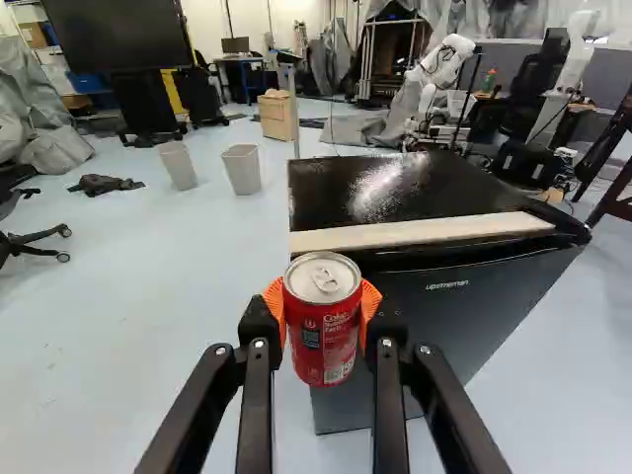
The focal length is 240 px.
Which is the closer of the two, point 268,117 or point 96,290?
point 96,290

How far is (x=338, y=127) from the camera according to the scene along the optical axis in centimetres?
374.8

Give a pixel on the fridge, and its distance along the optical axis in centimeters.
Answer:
(444, 307), 41.1 centimeters

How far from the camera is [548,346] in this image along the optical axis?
41.28 inches

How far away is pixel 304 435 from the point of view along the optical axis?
2.666 feet

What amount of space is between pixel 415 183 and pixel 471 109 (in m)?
2.276

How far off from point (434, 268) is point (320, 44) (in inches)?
336.40

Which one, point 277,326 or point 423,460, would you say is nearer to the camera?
point 277,326

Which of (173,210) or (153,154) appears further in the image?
(153,154)

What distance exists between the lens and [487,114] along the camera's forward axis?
234.9cm

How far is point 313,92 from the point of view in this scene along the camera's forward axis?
721.6 centimetres

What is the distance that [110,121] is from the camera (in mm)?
4787

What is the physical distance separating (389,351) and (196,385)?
0.094 m

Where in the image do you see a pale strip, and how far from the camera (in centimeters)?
(426,233), 37.4 centimeters

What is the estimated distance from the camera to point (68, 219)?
77.15 inches

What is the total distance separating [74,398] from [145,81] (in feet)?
12.897

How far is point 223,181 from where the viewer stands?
2542mm

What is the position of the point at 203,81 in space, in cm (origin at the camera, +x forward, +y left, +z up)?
(401.3, 208.6, 281.9)

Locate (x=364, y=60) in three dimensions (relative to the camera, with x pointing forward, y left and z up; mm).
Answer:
(4755, -797, 3752)
